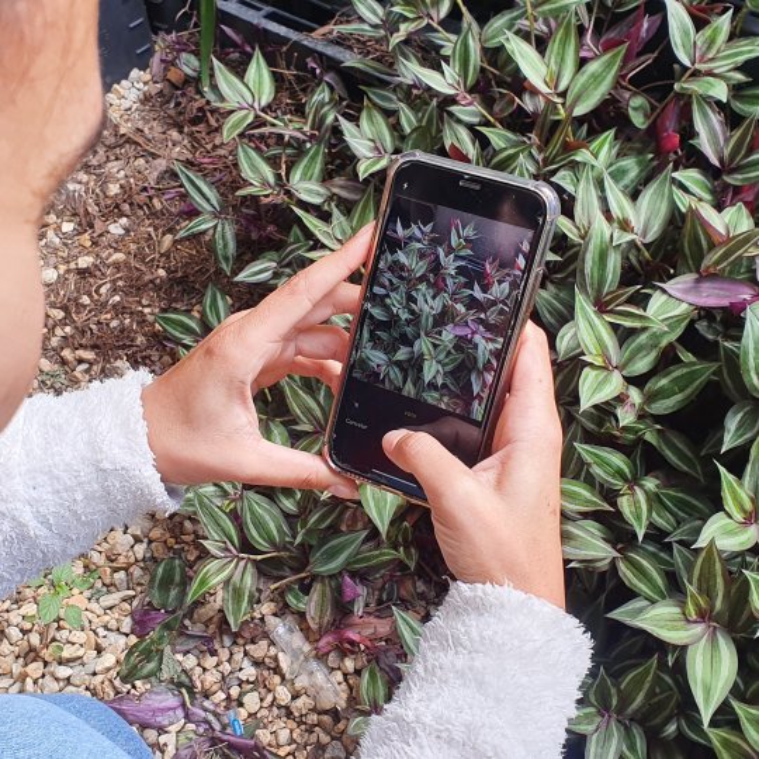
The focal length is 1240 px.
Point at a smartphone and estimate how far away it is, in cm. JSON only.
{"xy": [437, 312], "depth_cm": 54.6}
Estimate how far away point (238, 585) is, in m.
0.640
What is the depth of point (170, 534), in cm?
70.0
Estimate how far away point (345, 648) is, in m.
0.648
